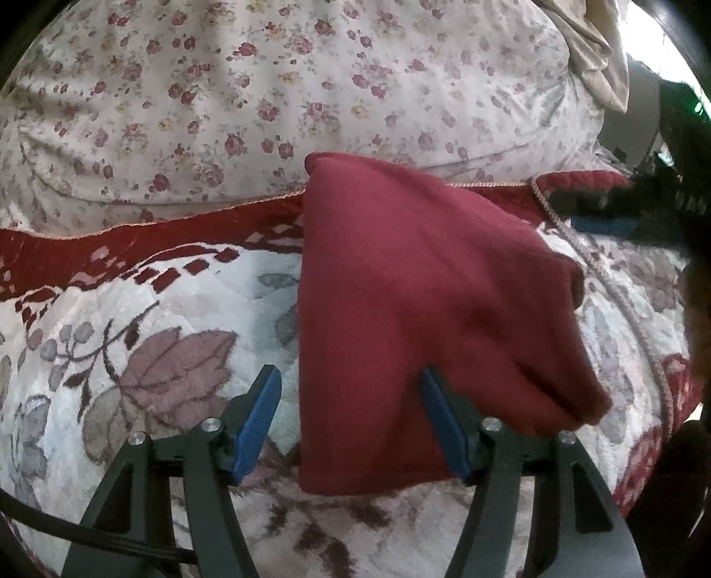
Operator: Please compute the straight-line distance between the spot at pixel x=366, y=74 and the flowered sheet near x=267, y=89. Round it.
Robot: 6 inches
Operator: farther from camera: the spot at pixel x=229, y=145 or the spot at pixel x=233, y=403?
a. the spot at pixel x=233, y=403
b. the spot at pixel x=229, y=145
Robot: b
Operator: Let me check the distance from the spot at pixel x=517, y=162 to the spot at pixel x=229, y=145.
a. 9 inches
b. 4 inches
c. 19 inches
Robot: c
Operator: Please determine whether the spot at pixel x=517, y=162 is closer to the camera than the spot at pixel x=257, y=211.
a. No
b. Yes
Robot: a
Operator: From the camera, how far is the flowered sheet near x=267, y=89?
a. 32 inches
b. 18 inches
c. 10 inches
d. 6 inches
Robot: c
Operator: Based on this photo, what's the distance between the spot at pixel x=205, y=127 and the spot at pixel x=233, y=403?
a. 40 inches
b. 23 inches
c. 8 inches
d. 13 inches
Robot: d
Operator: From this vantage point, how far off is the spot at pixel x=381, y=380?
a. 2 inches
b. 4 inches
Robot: b
